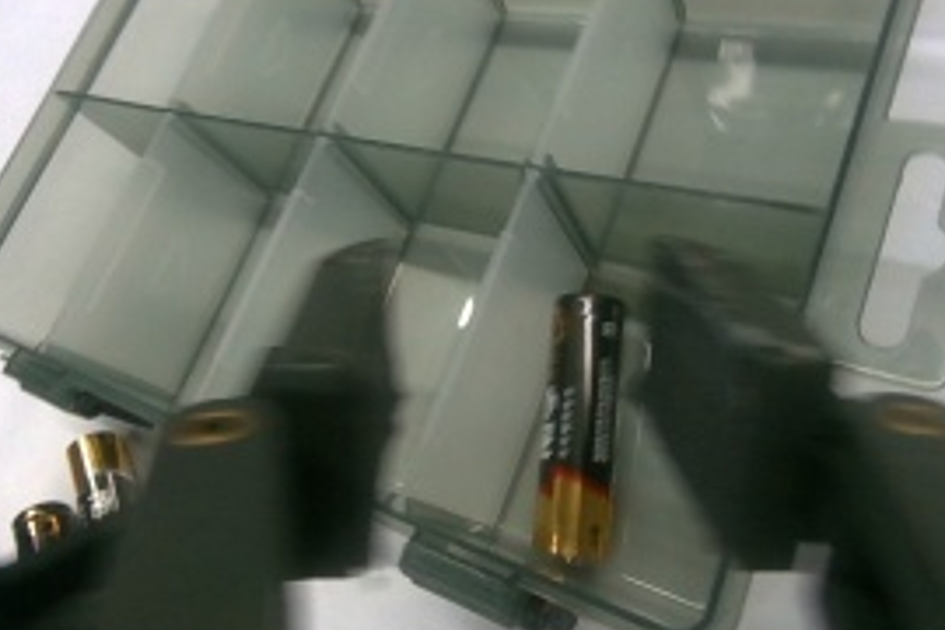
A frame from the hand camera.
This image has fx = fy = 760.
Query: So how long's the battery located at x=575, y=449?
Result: 0.050 m
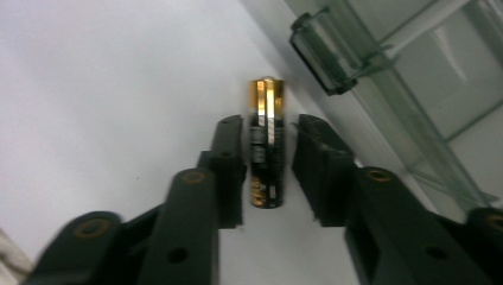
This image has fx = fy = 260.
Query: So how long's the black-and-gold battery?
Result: 0.044 m
